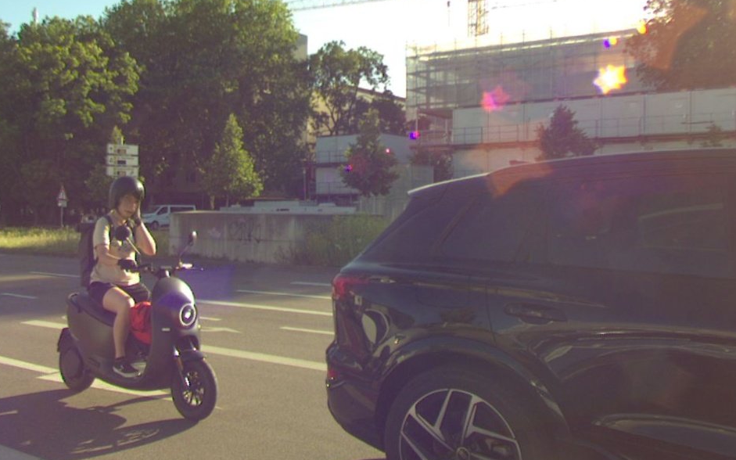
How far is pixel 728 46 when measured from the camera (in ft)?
186

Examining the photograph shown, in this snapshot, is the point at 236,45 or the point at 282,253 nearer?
the point at 282,253

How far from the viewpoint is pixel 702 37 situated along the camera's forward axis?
184 feet

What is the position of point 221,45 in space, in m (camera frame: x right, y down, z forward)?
(-14.73, -17.93, 76.20)

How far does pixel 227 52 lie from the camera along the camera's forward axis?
3025 inches

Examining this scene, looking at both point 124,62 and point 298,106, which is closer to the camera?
point 124,62

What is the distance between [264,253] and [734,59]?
44413mm

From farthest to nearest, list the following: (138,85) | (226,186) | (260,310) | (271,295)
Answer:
1. (138,85)
2. (226,186)
3. (271,295)
4. (260,310)

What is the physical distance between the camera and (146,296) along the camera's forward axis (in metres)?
5.72

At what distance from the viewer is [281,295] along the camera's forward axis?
12258 mm

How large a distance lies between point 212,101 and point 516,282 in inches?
2787

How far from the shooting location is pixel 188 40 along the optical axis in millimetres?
77003

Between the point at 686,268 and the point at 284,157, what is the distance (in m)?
74.7

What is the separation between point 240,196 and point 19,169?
107 feet

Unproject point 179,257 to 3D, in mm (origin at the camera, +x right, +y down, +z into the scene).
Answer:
(-1374, 198, 5539)

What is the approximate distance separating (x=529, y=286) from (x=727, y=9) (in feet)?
188

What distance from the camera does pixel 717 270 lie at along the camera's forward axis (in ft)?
9.83

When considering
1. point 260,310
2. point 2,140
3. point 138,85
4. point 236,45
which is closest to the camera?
point 260,310

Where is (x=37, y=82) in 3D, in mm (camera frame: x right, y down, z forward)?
(-26562, -11480, 59452)

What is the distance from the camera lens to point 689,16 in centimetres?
5576

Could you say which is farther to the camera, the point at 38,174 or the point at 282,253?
the point at 38,174

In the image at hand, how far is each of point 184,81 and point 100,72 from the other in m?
12.5

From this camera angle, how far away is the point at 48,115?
56.5 metres
